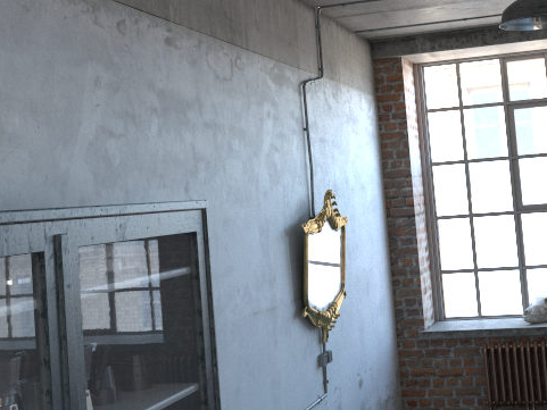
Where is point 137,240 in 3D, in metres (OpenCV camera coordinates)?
(-0.49, 0.12, 3.67)

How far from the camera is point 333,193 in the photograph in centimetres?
861

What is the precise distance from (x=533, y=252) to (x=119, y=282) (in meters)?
8.13

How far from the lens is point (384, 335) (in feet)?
33.1

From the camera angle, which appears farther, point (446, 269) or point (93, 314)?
point (446, 269)

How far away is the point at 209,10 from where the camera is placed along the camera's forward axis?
20.0ft

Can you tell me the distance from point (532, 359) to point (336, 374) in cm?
287

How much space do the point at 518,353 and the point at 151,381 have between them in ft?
23.4

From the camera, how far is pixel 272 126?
7119mm

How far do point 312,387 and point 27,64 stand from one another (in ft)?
13.7

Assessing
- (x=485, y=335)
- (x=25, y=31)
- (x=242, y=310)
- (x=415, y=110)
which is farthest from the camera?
(x=415, y=110)

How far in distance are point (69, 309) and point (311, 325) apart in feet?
15.4

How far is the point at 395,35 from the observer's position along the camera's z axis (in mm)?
10315

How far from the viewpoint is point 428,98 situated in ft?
36.9

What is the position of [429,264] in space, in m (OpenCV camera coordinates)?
(1.72, 0.65, 11.13)

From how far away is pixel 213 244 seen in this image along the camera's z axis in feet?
19.4

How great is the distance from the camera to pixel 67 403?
10.1 ft

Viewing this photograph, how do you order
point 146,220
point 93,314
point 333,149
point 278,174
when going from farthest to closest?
point 333,149
point 278,174
point 146,220
point 93,314

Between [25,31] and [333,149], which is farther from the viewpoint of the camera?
[333,149]

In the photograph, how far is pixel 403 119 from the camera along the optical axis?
34.6ft

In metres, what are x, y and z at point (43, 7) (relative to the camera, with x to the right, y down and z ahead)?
(-0.97, -0.84, 4.25)

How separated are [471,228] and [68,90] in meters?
7.40
